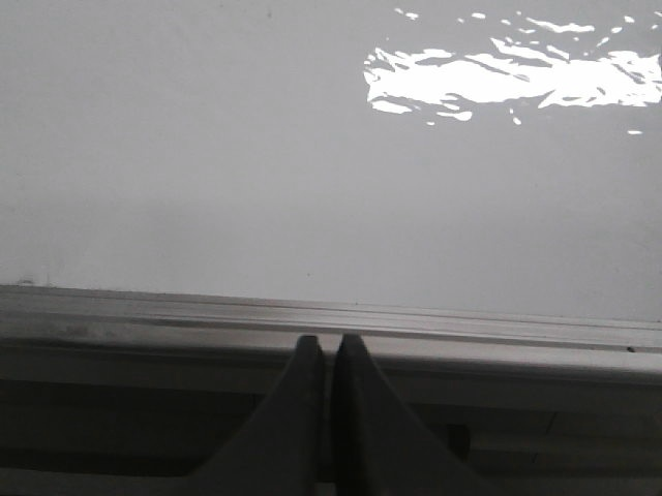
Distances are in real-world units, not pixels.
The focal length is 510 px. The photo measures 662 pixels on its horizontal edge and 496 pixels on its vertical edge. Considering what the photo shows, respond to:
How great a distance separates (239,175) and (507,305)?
11.1 centimetres

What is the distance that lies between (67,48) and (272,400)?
18.1cm

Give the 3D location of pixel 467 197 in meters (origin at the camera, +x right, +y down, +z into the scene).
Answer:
(0.051, -0.011, 0.192)

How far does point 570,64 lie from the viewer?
19.9 centimetres

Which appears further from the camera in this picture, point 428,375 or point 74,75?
point 74,75

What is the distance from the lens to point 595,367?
177 mm

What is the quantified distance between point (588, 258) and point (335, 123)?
10.6 cm

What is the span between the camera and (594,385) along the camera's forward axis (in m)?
0.179

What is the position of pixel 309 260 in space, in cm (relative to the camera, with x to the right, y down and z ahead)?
(-0.8, 1.2, 19.0)

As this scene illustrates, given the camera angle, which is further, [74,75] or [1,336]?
[74,75]

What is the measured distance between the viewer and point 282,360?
178 mm

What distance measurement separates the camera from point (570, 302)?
0.186 metres

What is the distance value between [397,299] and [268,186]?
64 mm

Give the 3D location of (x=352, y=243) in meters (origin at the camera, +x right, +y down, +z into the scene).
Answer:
(0.008, 0.006, 0.190)

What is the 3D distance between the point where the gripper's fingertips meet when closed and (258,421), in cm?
4.0

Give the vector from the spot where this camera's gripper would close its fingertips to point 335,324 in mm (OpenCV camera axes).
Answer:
(2, 2, 65)

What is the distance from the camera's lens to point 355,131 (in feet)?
0.644

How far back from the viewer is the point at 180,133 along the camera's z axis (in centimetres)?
19.8

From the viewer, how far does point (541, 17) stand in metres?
0.203

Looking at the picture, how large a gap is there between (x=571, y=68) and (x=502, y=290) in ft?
0.298

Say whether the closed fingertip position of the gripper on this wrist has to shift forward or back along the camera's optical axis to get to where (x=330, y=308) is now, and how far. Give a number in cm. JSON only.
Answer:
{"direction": "forward", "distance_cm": 6.9}

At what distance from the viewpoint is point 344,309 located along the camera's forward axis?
0.609 feet

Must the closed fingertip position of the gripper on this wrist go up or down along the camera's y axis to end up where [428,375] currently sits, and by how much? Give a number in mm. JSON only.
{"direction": "down", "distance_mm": 19}
